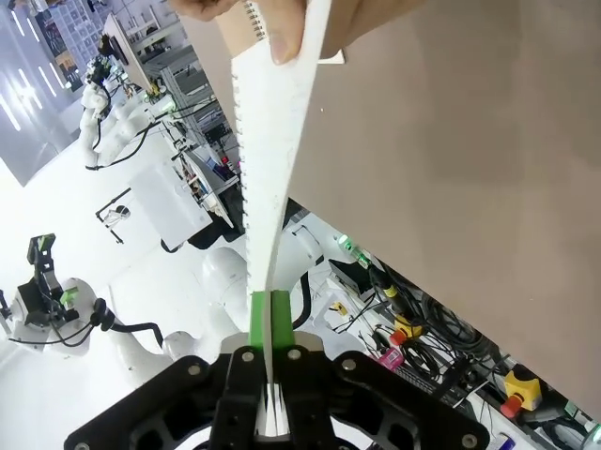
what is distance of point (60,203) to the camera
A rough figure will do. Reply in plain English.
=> Along the camera's viewing axis, point (60,203) is 2497 mm out.
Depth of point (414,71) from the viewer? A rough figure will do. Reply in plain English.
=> Relative to the camera, point (414,71) sits at a depth of 238 mm.
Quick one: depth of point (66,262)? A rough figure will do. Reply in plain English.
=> The distance between the lens and point (66,262) is 2618 mm.
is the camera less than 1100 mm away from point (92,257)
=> no
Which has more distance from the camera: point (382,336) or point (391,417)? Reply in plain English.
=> Comparing point (382,336) and point (391,417), the more distant object is point (382,336).
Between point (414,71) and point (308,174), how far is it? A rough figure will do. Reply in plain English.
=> The straight-line distance between point (308,174) and point (414,71) is 331 mm.
